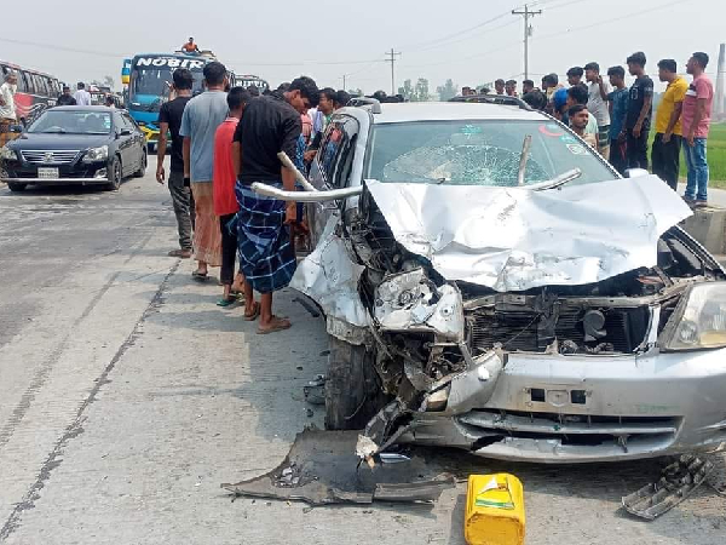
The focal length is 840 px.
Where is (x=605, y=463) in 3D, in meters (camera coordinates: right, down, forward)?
(1.14, 0.90, 3.94)

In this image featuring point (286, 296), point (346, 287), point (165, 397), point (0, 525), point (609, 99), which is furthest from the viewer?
point (609, 99)

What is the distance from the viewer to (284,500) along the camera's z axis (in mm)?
3624

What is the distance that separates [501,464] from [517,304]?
758mm

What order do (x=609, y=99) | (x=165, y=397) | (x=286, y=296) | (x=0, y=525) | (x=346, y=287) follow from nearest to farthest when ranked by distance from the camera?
(x=0, y=525), (x=346, y=287), (x=165, y=397), (x=286, y=296), (x=609, y=99)

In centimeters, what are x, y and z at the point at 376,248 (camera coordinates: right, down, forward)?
(7, -12, 436)

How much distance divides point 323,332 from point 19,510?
299 centimetres

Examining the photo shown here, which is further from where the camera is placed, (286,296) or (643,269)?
(286,296)

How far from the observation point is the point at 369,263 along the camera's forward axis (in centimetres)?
418

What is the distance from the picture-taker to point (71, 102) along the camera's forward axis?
22.4 meters

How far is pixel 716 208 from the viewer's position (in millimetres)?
9673

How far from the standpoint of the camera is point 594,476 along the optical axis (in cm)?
385

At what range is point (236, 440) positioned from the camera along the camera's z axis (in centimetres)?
429

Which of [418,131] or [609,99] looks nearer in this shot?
[418,131]

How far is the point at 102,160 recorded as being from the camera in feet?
48.4

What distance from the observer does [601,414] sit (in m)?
3.50

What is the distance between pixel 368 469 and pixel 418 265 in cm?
97

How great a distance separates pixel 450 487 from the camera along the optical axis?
3.62 m

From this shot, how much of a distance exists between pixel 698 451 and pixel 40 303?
219 inches

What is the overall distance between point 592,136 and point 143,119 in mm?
19195

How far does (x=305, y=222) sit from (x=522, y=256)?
3.53 metres

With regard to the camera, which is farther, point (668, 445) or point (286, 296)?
point (286, 296)

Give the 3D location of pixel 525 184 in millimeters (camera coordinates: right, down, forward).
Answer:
(981, -529, 5049)
